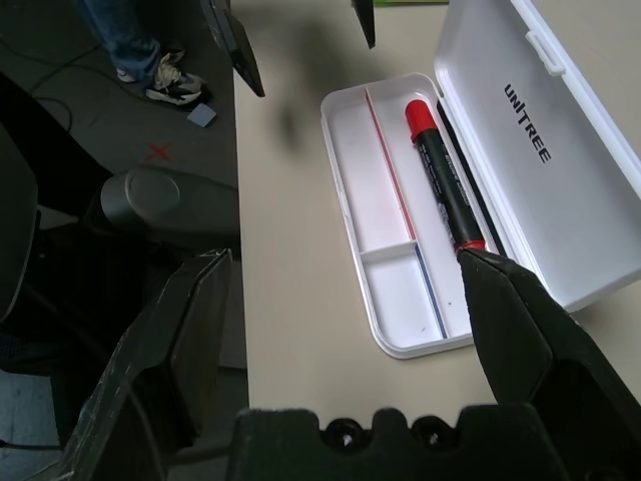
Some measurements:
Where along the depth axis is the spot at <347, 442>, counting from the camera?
0.061 meters.
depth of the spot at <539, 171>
0.206 meters.
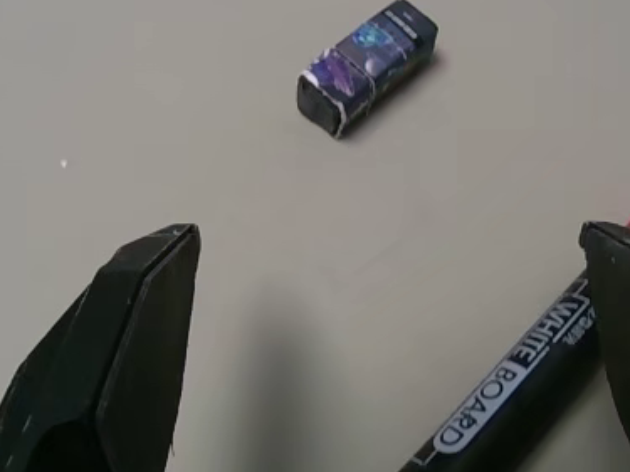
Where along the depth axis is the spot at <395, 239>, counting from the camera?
0.170 meters.
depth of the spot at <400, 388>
0.157 meters.
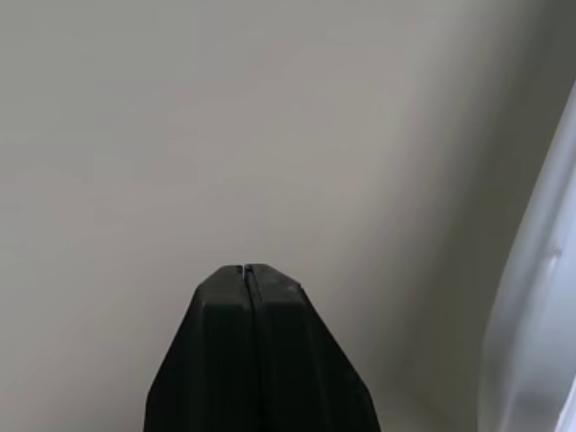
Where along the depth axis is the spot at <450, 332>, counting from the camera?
0.174 meters.
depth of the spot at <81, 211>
0.200 meters.
